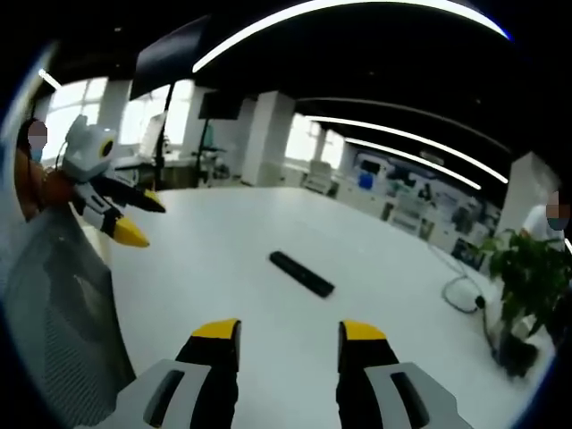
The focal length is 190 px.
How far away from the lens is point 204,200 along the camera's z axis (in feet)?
2.13

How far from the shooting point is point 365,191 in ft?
8.62

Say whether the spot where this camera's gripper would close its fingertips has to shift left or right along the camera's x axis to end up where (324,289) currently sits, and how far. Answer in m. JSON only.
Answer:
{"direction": "right", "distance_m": 0.056}

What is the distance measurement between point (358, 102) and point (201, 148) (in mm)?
3675

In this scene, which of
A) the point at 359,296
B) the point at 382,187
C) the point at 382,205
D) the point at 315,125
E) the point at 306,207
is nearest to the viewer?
the point at 359,296

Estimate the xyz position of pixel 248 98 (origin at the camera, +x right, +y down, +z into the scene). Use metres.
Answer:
(-0.975, -3.217, 3.771)

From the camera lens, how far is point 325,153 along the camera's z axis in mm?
5227

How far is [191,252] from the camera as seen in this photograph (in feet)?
1.15

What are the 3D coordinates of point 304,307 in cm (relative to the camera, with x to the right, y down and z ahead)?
(2.7, 12.8, 29.1)

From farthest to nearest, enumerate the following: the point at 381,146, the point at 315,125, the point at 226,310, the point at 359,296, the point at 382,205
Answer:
1. the point at 315,125
2. the point at 381,146
3. the point at 382,205
4. the point at 359,296
5. the point at 226,310

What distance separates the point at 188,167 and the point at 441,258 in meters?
2.63

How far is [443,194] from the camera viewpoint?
3.21 m

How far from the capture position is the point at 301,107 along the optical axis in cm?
428.3

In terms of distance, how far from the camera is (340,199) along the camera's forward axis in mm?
2884

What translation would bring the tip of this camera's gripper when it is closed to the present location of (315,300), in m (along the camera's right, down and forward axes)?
(0.038, 0.070, 0.184)

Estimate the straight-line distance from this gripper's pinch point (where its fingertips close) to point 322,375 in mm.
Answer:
139

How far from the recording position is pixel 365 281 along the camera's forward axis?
39.7 cm

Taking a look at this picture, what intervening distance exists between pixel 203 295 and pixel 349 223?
66.2 centimetres

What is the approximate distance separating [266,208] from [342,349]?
0.66 metres

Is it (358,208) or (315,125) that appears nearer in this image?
(358,208)

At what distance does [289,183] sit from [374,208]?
5.805 feet

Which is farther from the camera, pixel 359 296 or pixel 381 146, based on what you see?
pixel 381 146

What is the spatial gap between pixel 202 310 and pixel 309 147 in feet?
17.64

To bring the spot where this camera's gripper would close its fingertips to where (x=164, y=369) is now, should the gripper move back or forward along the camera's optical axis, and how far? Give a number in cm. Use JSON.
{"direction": "back", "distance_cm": 8.1}

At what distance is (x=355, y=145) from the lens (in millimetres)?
4915

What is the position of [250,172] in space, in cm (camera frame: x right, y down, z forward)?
(-85.5, -130.5, 418.6)

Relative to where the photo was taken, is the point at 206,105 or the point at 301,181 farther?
the point at 301,181
